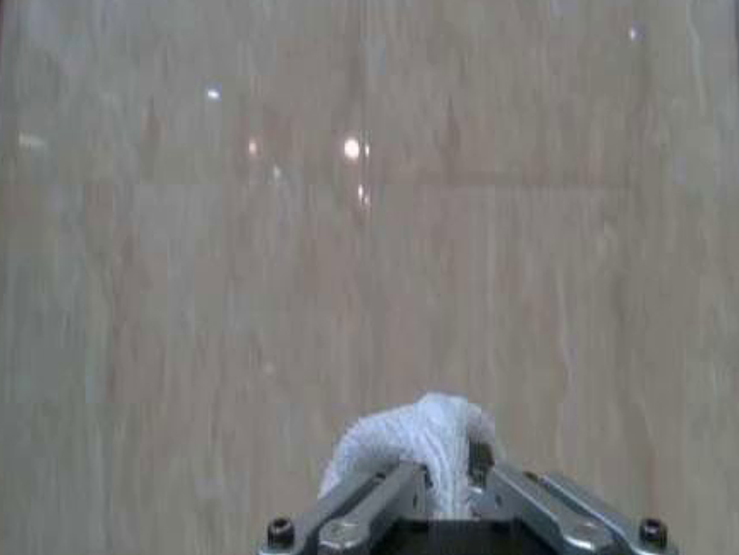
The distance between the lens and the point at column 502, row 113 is 360 mm.
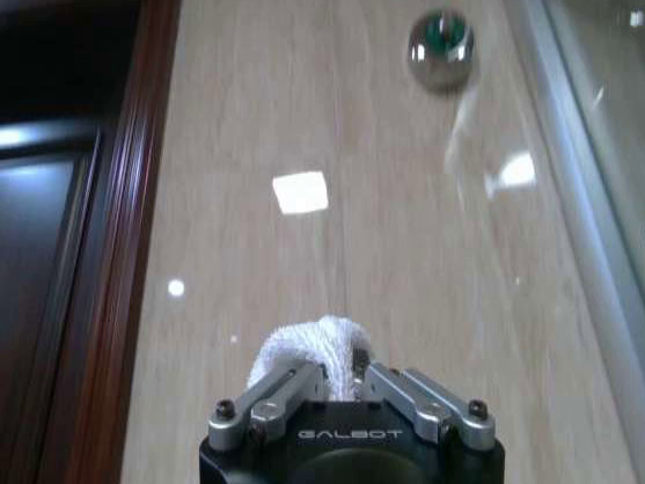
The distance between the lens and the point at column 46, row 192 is 586 mm.
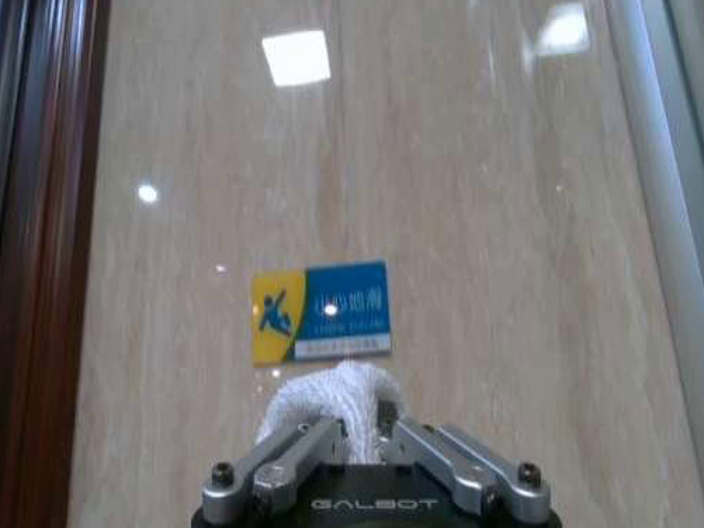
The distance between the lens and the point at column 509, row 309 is 382 mm.
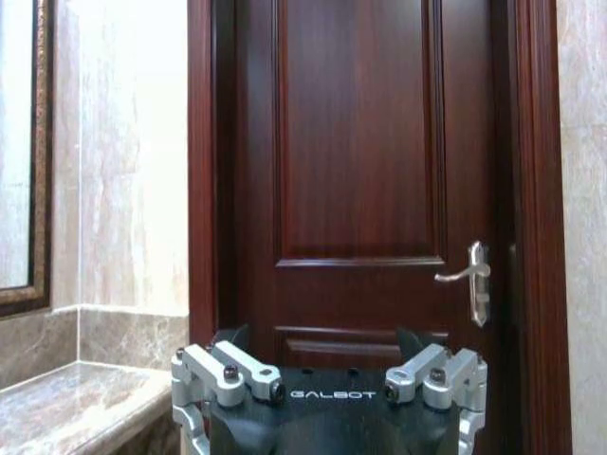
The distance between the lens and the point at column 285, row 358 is 849 mm.
